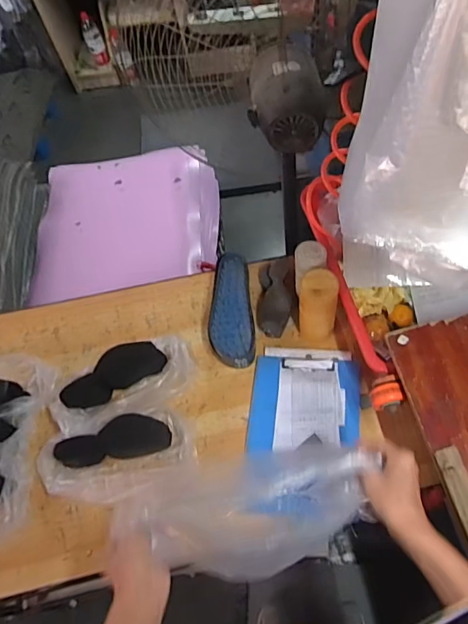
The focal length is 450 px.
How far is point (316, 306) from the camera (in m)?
0.935
